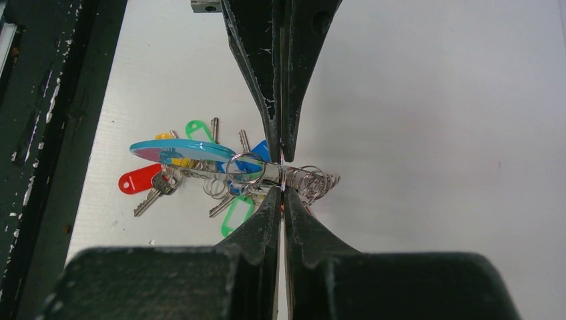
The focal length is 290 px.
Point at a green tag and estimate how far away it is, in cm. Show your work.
Position in the image: (197, 131)
Edges: (185, 128), (210, 132)
Size in pixels = sqrt((210 - 185)**2 + (132 - 128)**2) = 25 px
Physical size ~ 2.6 cm
Distance from the camera = focal length * physical size / size in pixels = 290 * 2.6 / 25 = 30.2 cm
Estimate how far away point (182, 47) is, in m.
0.329
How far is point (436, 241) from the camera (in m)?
0.369
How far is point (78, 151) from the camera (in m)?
0.293
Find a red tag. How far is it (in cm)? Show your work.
Position in the image: (134, 183)
Edges: (137, 169), (144, 190)
Size in pixels = sqrt((144 - 137)**2 + (190 - 169)**2) = 22 px
Physical size ~ 2.2 cm
Distance from the camera = focal length * physical size / size in pixels = 290 * 2.2 / 22 = 29.0 cm
